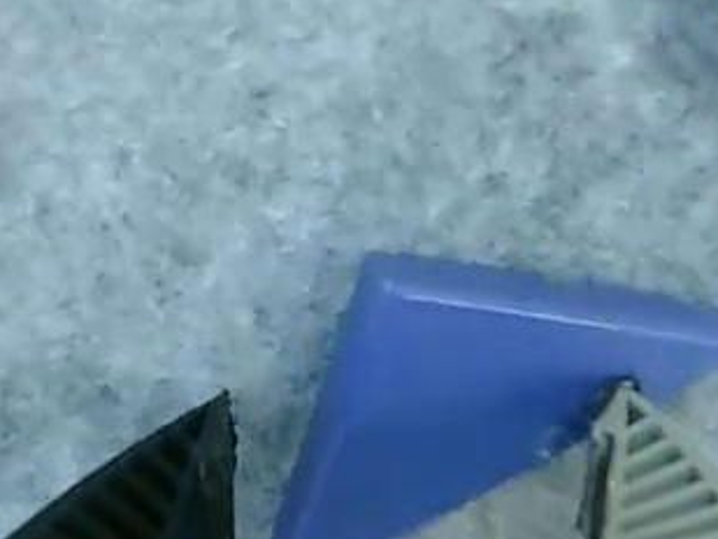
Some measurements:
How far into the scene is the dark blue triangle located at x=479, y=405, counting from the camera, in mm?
118

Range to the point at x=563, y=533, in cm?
14.1

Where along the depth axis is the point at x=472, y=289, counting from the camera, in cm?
11.4

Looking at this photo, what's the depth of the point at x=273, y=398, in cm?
12.4

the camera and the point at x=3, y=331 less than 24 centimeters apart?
yes

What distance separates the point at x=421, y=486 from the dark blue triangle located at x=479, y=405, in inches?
0.5

